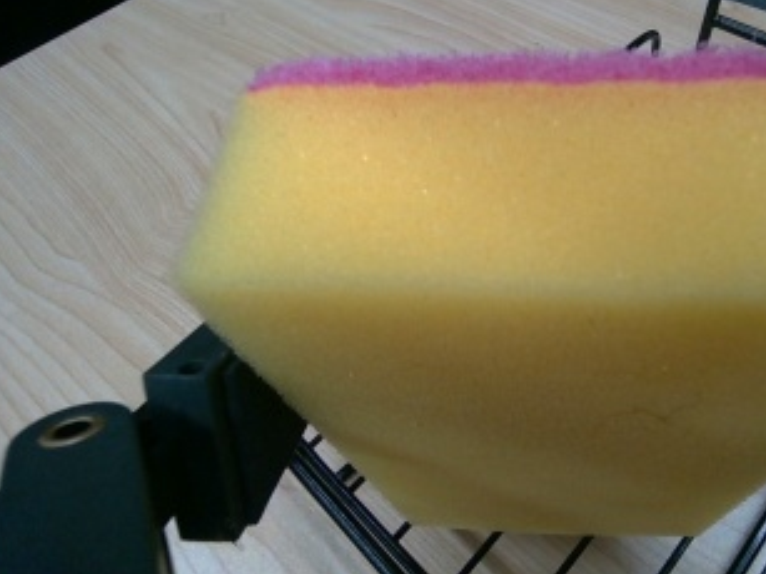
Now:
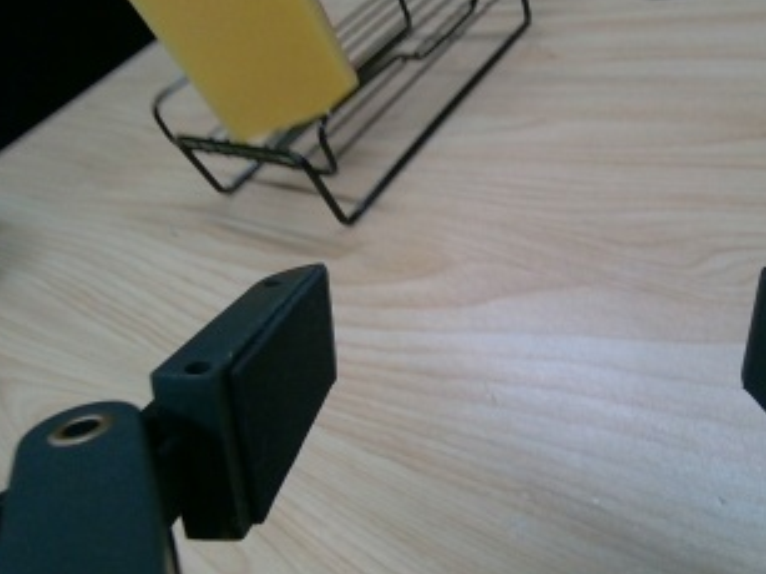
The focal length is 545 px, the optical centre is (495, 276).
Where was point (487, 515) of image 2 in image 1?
out of view
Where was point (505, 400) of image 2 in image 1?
out of view
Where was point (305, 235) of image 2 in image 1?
out of view
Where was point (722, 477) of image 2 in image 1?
out of view
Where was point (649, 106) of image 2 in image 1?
out of view
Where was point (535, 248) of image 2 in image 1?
out of view
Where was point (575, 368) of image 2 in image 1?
out of view
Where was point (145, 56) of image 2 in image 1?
out of view
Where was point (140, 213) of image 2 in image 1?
hidden
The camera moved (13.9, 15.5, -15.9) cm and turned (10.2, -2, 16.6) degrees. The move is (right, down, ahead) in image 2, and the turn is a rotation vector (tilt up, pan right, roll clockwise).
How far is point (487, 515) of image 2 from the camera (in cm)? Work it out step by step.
Same point in image 1: out of view, so can't triangulate
Depth ≈ 15.9 cm
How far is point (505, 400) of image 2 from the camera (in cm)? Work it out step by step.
Same point in image 1: out of view, so can't triangulate
Depth ≈ 18.1 cm
